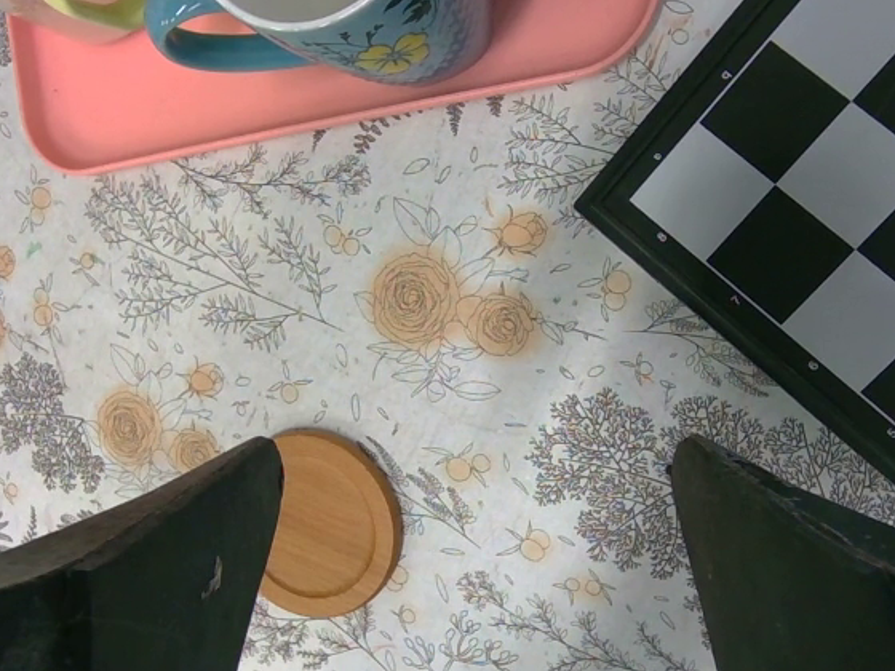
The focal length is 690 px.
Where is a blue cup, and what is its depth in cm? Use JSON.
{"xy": [395, 29], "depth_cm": 20.4}
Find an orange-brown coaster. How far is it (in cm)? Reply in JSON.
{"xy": [339, 529], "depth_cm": 32.1}
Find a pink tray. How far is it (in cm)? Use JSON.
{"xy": [122, 111], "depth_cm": 33.6}
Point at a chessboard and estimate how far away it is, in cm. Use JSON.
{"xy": [875, 186], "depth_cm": 23.4}
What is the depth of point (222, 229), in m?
0.329
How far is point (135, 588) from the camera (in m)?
0.087
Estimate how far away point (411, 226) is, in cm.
30.3
